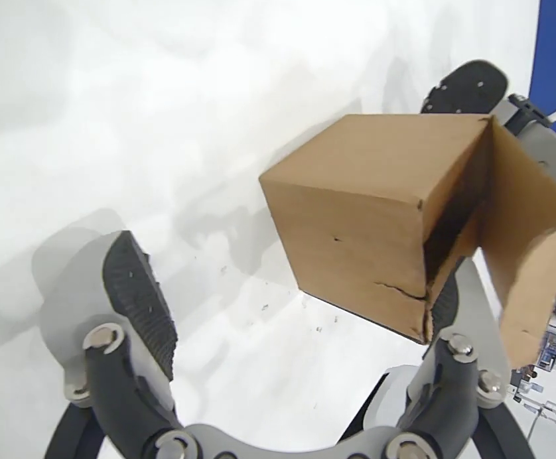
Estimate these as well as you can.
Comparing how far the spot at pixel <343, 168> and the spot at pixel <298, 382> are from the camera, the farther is the spot at pixel <298, 382>.
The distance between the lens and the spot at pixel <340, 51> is 0.18 meters.
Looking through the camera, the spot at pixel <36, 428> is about 0.11 meters away.
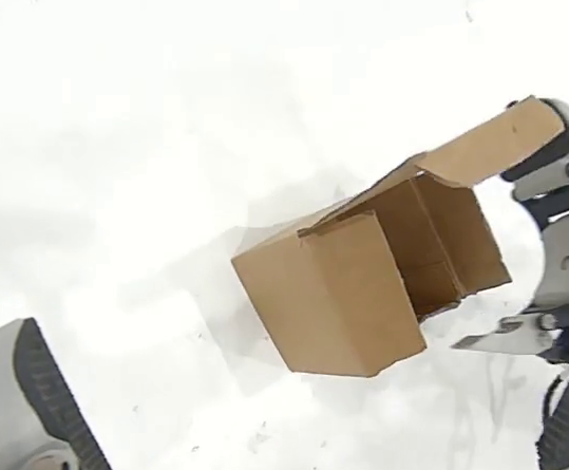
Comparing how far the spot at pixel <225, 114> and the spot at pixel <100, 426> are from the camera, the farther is the spot at pixel <225, 114>.
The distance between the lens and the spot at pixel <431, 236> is 0.29 meters.
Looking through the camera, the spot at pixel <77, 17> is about 0.29 meters away.
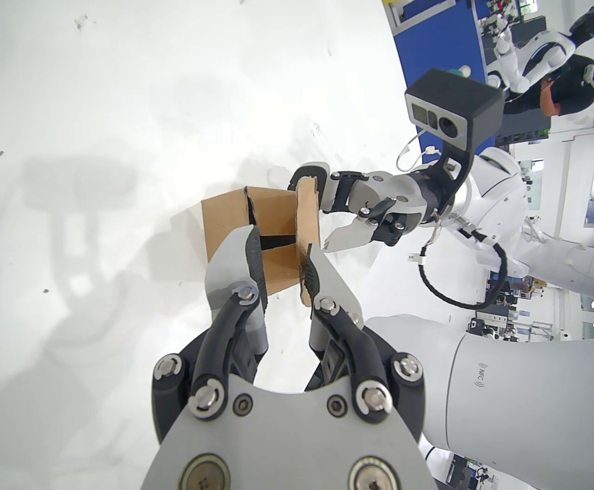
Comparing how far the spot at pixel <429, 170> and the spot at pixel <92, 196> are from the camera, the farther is the spot at pixel <429, 170>.
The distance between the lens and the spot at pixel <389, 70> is 0.47 meters.
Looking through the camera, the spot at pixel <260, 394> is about 0.06 meters away.
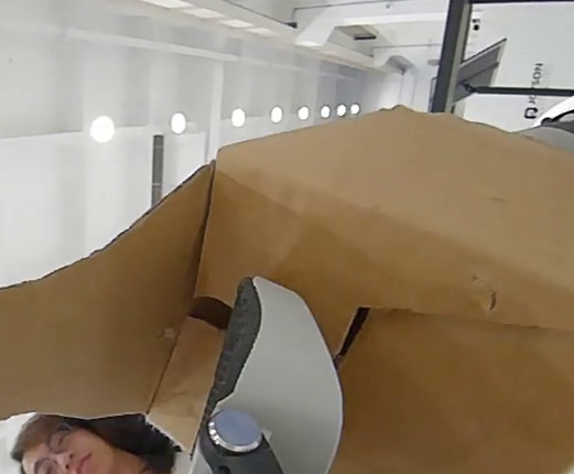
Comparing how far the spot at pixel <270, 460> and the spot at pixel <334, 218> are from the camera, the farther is the spot at pixel <334, 218>.
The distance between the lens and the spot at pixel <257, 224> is 0.16 meters.
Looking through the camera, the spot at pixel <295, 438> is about 0.10 meters away.
